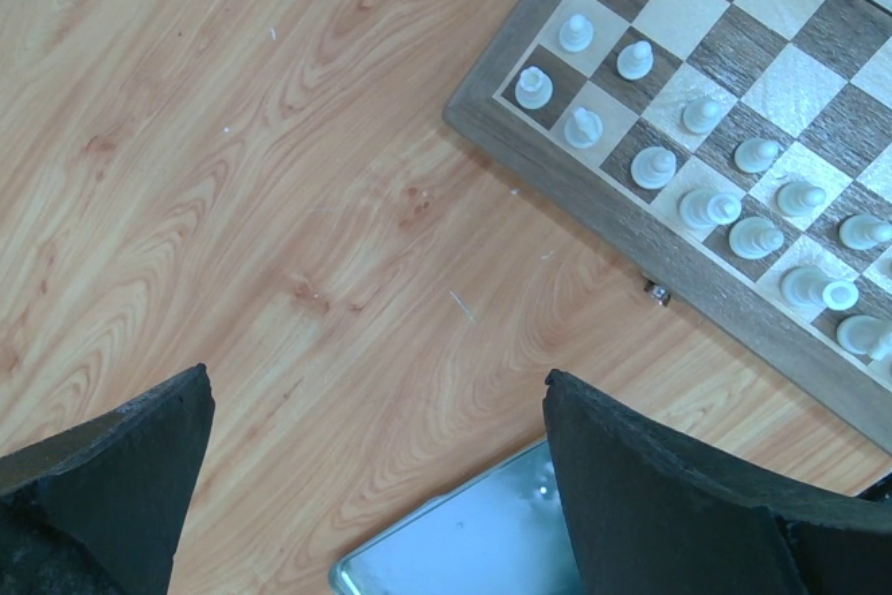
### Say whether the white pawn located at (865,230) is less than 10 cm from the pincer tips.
no

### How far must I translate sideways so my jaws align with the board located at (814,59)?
The left-right offset of the board located at (814,59) with respect to the end effector is 19.3 cm to the right.

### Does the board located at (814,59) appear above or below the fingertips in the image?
In the image, the board located at (814,59) is above the fingertips.

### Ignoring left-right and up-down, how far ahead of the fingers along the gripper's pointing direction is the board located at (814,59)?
For the fingertips to be even with the board located at (814,59), the arm must advance 16.8 cm.

